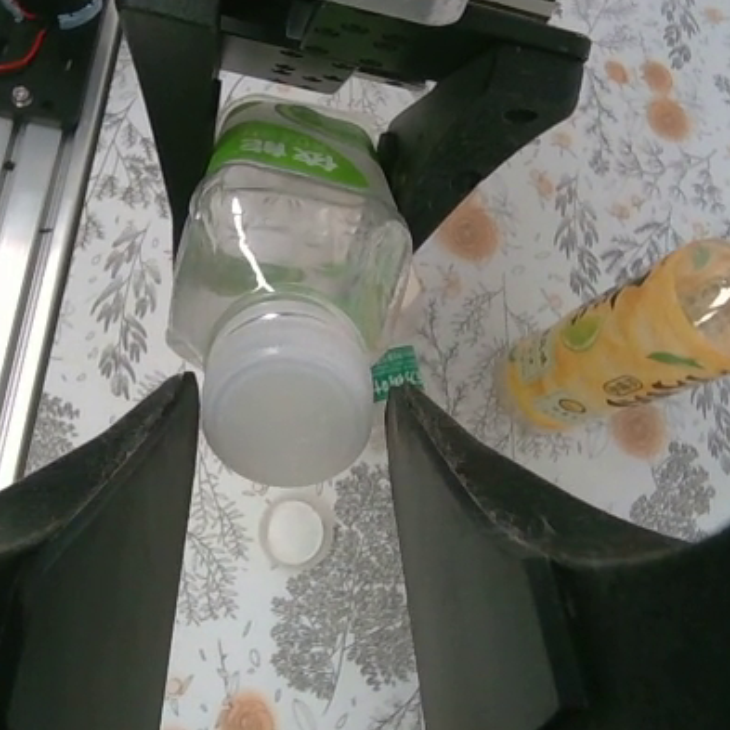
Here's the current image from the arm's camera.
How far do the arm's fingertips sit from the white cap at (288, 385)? around 0.01 metres
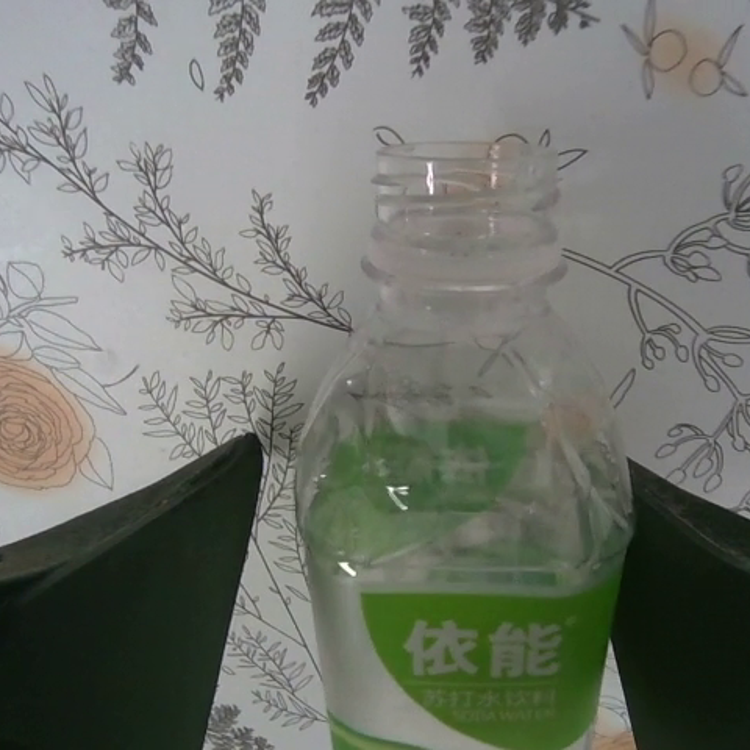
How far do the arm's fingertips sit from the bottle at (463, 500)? around 0.05 metres
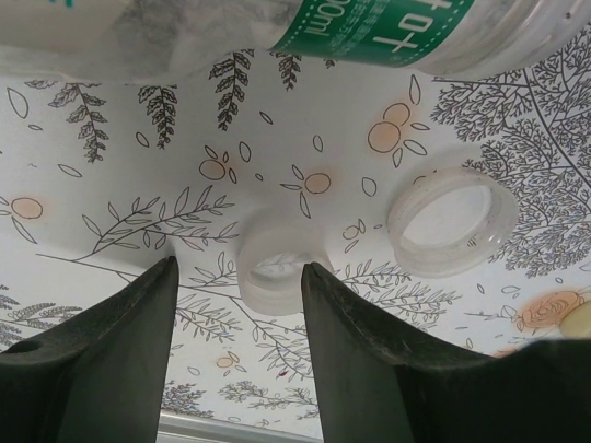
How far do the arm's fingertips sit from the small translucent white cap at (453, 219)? around 0.08 metres
